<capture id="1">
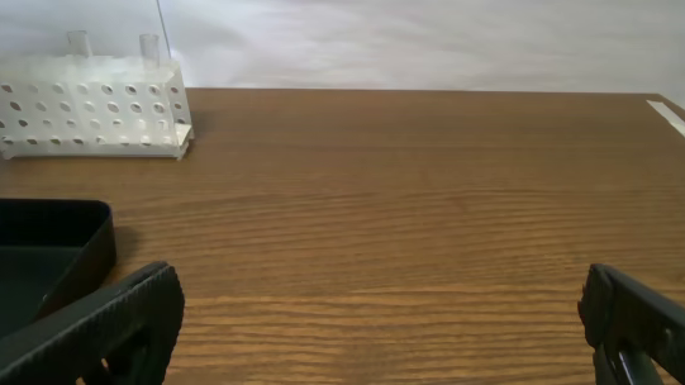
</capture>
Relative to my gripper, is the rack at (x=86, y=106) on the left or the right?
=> Easy: left.
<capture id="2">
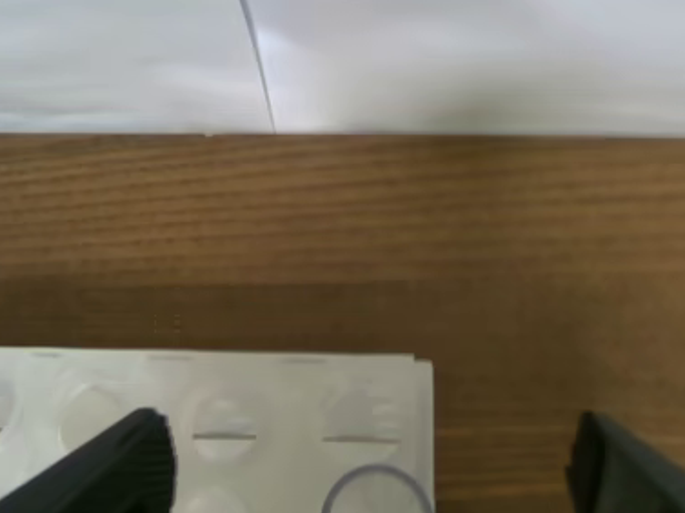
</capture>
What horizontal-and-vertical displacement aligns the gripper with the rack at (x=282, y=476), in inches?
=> Adjust 0.8 inches left and 1.1 inches down.
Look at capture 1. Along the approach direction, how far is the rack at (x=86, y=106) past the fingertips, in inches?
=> About 12.1 inches, forward only.
